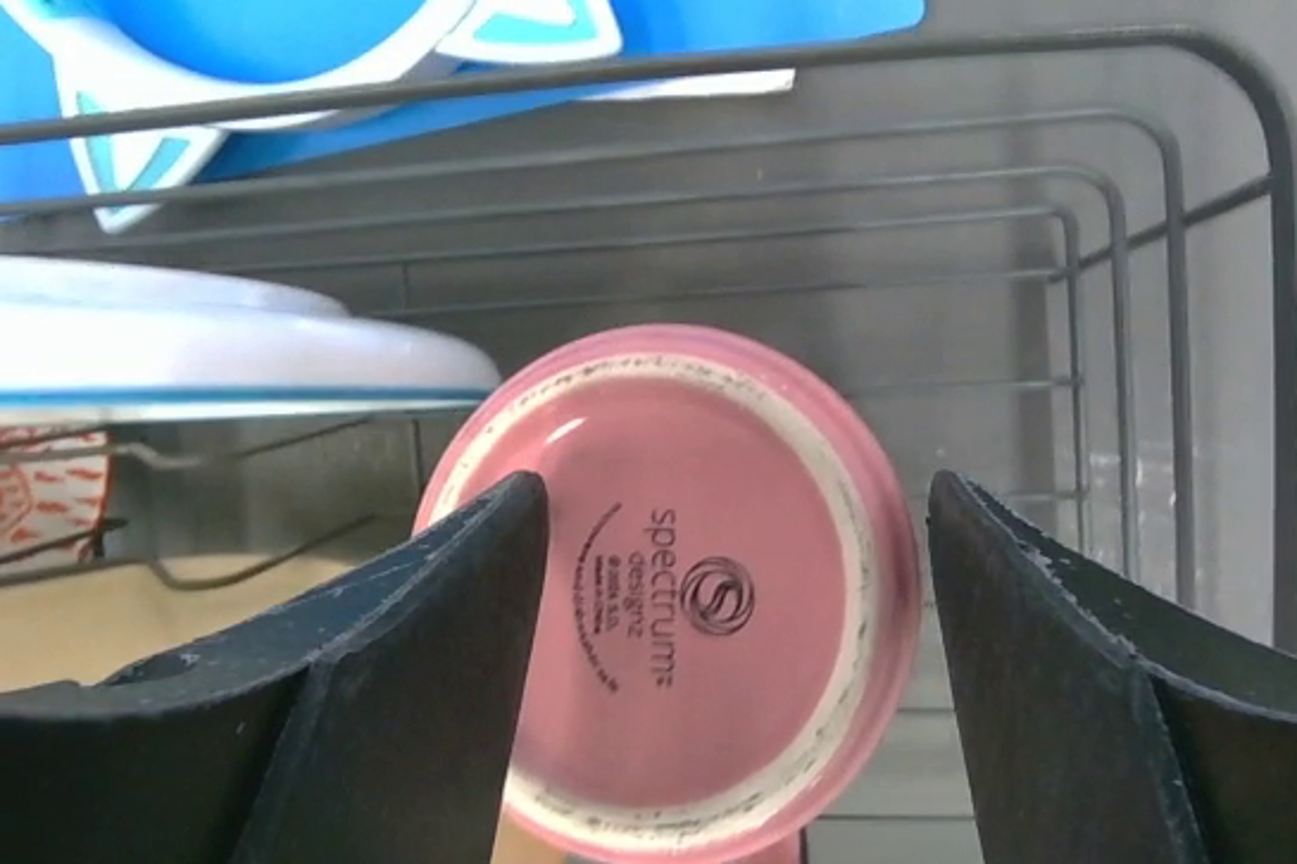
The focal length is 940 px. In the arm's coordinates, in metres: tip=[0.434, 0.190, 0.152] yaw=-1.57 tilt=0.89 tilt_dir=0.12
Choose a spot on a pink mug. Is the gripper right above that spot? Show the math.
Pink mug: at (731, 605)
Where the gripper would land: (738, 491)
Error right in the picture ≈ 0.001 m
Error up in the picture ≈ -0.017 m
Picture right, in the arm's axes = (cos(yaw), sin(yaw)) = (cos(-1.57), sin(-1.57)) = (0.001, -1.000)
Picture up, in the arm's axes = (-sin(yaw), cos(yaw)) = (1.000, 0.001)
Move = error right × picture right + error up × picture up = 0.001 × (0.001, -1.000) + (-0.017) × (1.000, 0.001) = (-0.017, -0.001) m
New position = tip + move = (0.434, 0.190) + (-0.017, -0.001) = (0.417, 0.189) m
Distance to move = √((-0.017)² + (-0.001)²) = 0.017 m
Lined up (within 0.02 m)? 0.017 < 0.02, so yes
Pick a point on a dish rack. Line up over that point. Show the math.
Dish rack: at (943, 255)
Where the gripper would land: (738, 491)
Error right in the picture ≈ 0.040 m
Error up in the picture ≈ 0.053 m
Picture right, in the arm's axes = (cos(yaw), sin(yaw)) = (cos(-1.57), sin(-1.57)) = (0.001, -1.000)
Picture up, in the arm's axes = (-sin(yaw), cos(yaw)) = (1.000, 0.001)
Move = error right × picture right + error up × picture up = 0.040 × (0.001, -1.000) + 0.053 × (1.000, 0.001) = (0.053, -0.040) m
New position = tip + move = (0.434, 0.190) + (0.053, -0.040) = (0.487, 0.150) m
Distance to move = √(0.053² + (-0.040)²) = 0.066 m
Lined up already (within 0.02 m)? 0.066 ≥ 0.02, so no
